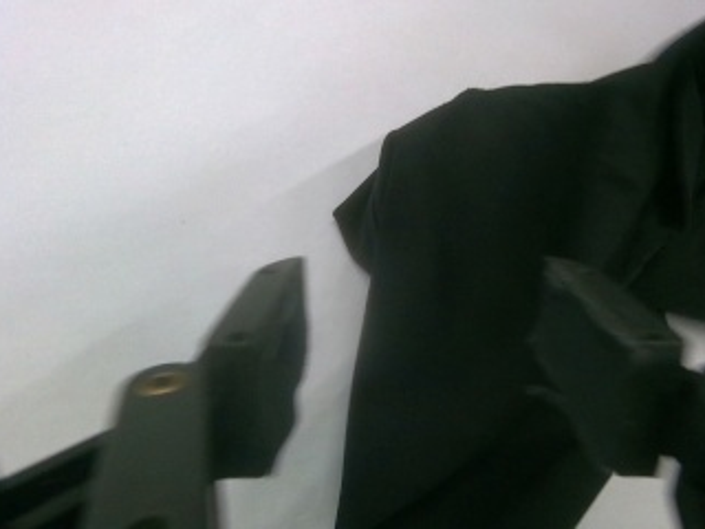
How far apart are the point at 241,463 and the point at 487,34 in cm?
28.0

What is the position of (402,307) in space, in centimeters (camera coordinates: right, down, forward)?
(1.6, 1.3, 14.8)

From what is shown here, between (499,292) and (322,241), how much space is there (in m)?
0.065

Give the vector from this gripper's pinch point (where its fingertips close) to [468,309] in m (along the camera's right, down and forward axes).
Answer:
(0.021, 0.007, 0.035)

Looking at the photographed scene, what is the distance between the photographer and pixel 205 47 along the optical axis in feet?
0.751

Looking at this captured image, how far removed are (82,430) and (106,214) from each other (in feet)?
0.242

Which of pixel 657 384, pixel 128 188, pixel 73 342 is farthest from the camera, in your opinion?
pixel 128 188

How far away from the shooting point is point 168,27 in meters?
0.233

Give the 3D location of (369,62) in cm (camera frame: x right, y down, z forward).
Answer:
(0.9, -10.2, 24.1)

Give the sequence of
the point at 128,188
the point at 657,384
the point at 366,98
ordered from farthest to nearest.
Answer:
the point at 366,98 > the point at 128,188 > the point at 657,384

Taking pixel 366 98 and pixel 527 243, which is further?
pixel 366 98

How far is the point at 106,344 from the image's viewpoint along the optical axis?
0.143 m

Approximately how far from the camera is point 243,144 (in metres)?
0.197

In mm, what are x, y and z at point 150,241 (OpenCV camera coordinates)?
(-68, -8, 165)

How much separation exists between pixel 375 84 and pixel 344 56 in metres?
0.025

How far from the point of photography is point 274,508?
12.5 centimetres

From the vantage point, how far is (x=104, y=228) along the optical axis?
0.544 ft

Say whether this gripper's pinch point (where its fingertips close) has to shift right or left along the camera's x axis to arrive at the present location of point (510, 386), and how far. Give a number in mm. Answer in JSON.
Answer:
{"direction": "right", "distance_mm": 29}

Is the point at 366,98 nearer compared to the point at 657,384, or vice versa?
the point at 657,384

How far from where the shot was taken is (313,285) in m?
0.164

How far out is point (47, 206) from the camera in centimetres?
16.7

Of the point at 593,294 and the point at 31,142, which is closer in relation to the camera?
the point at 593,294

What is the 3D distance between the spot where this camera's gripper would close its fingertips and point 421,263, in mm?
45

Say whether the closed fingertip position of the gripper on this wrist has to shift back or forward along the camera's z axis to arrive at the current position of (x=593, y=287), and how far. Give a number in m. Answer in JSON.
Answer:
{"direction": "back", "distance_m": 0.029}

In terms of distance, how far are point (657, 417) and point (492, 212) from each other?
0.340 ft

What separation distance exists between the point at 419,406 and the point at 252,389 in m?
0.069

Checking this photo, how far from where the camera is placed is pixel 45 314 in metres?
0.146
